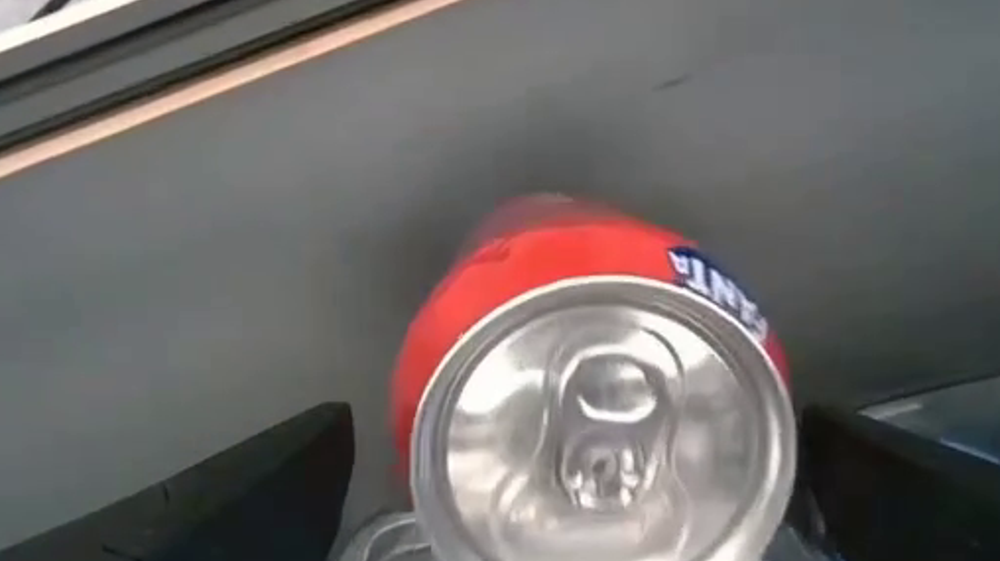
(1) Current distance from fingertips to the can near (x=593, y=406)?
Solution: 2.4 cm.
